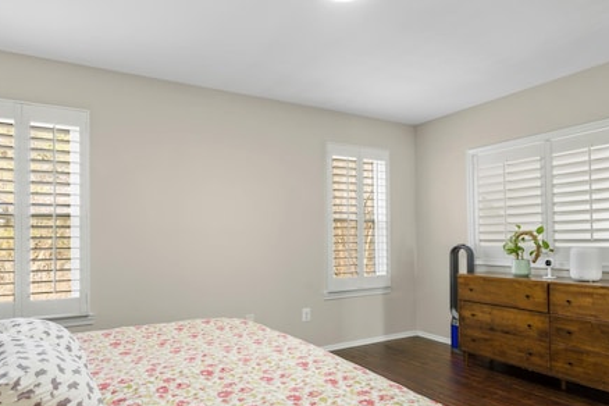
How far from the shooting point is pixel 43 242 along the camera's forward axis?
9.73 ft

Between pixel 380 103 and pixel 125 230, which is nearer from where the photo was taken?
pixel 125 230

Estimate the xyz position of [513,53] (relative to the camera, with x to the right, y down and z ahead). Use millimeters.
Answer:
(1557, -1104, 3234)

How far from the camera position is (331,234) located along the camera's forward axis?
4.40 meters

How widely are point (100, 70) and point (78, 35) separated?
0.56m

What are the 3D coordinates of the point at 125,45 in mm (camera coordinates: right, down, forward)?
(-1263, -1103, 2959)

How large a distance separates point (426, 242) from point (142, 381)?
393 cm

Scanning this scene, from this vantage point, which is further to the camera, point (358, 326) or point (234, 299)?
point (358, 326)

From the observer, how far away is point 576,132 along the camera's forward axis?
3615 millimetres

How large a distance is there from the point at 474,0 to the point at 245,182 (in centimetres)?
232

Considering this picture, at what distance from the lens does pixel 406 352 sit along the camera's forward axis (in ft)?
13.9

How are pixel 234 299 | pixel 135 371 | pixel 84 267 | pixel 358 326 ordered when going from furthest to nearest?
pixel 358 326
pixel 234 299
pixel 84 267
pixel 135 371

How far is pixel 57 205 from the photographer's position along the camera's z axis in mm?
3037

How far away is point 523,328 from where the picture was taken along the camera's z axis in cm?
341

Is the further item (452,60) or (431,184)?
(431,184)

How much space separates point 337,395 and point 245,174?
274 centimetres

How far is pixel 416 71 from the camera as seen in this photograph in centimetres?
353

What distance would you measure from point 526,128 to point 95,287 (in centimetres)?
403

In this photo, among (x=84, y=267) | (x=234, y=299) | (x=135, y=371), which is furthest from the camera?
(x=234, y=299)

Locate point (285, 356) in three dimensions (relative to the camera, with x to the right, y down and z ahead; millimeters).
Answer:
(-92, 742, 1945)

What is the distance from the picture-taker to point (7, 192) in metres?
2.87

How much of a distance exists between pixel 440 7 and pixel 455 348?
328cm

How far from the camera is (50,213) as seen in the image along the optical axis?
3.01m
